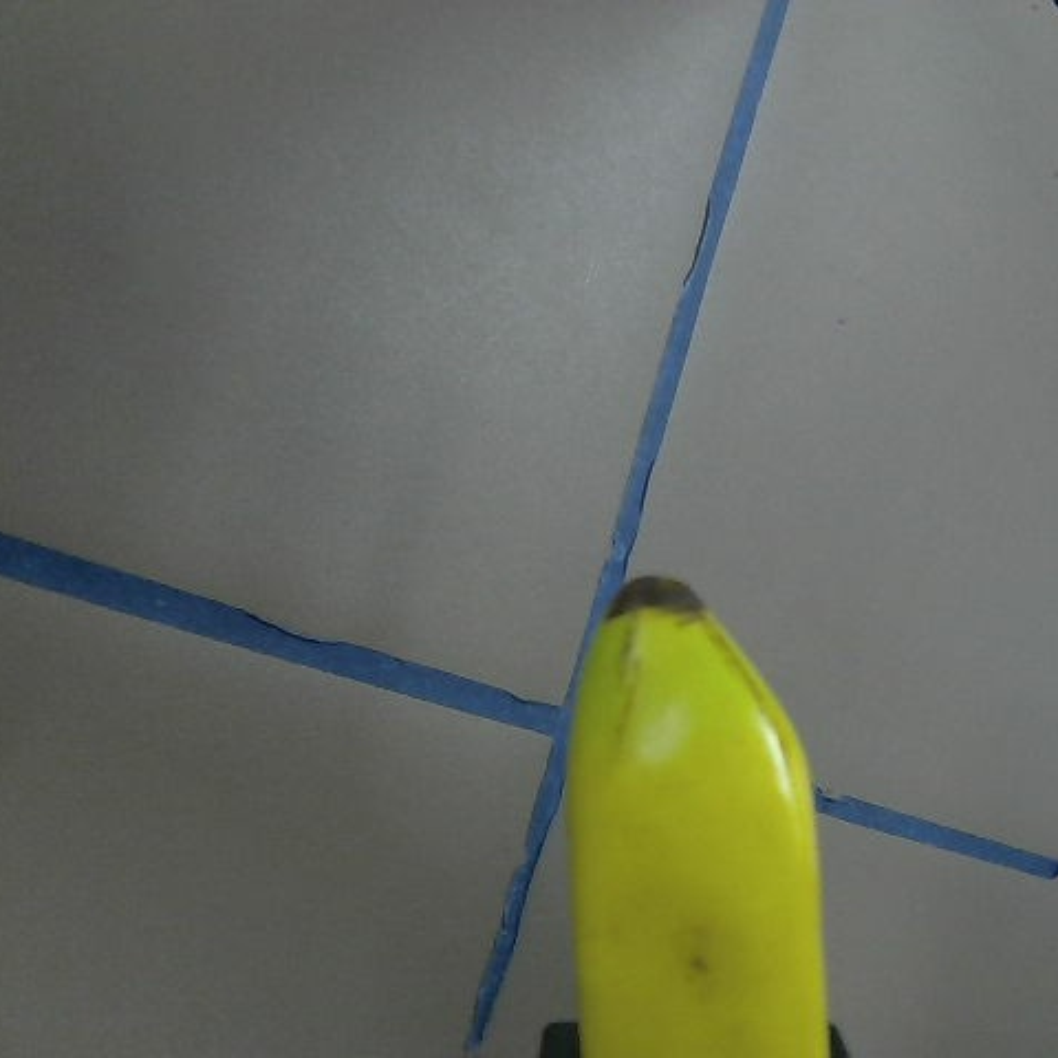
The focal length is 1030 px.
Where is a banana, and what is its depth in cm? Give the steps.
Position in the image: (691, 810)
Edge pixels: (569, 827), (811, 812)
Span in pixels = √((811 − 569)² + (827 − 812)²) = 242 px
Actual span ≈ 3.0 cm
Distance = focal length × actual span / span in pixels = 1030 × 3.0 / 242 = 12.8 cm
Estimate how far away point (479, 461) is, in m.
0.324
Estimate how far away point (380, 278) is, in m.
0.304
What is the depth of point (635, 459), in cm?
35.9
